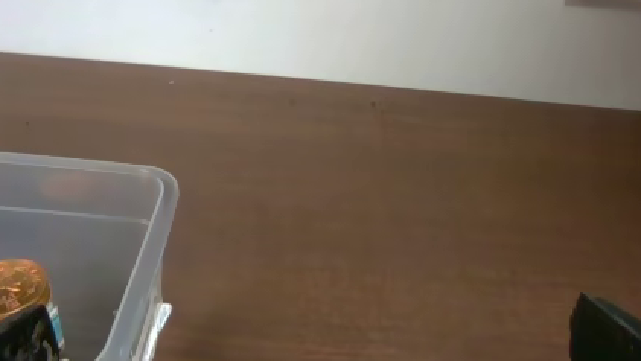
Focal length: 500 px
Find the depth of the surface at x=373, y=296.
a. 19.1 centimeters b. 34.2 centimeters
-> b. 34.2 centimeters
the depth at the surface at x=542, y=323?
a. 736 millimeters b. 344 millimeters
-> b. 344 millimeters
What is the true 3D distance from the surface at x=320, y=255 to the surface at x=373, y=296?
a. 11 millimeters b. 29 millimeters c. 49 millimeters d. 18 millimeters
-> c. 49 millimeters
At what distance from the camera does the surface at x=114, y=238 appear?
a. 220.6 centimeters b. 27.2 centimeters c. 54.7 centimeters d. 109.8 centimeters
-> b. 27.2 centimeters
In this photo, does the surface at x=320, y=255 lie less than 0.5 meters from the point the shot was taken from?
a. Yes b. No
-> a. Yes
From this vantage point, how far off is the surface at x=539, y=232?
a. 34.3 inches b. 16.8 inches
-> b. 16.8 inches
